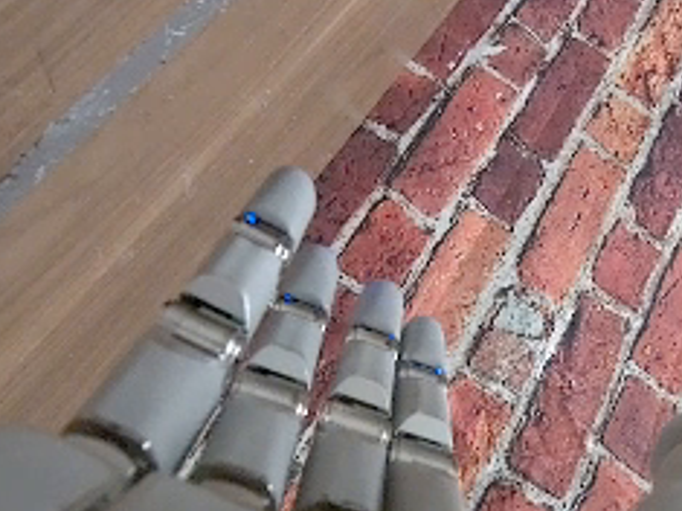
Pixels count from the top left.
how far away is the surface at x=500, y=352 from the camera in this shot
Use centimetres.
55.1 cm

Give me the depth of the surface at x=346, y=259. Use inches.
22.7 in

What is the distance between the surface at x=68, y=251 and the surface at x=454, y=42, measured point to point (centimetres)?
51.1 cm

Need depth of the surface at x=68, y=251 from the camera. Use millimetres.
327 mm

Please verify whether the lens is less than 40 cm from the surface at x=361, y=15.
nope

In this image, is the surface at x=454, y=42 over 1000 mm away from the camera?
nope

